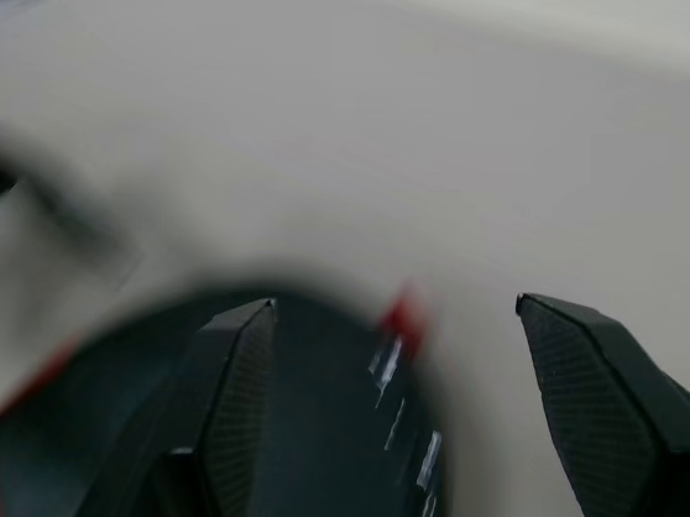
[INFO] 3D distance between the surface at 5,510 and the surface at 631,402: 231 mm
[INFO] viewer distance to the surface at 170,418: 64 mm
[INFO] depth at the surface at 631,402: 65 mm
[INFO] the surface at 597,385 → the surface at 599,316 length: 16 mm
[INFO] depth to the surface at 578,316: 84 mm
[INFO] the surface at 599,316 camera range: 83 mm
